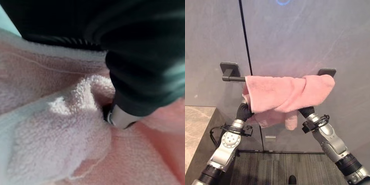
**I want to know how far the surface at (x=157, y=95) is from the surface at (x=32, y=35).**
about 8.4 cm

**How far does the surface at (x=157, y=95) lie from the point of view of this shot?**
about 6.8 cm

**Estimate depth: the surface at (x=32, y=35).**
about 7.9 cm

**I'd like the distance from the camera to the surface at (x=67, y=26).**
about 7.0 cm

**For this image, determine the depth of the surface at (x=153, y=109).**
about 7.9 cm

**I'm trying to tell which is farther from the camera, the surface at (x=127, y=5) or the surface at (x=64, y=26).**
the surface at (x=64, y=26)

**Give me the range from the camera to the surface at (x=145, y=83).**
about 6.3 cm

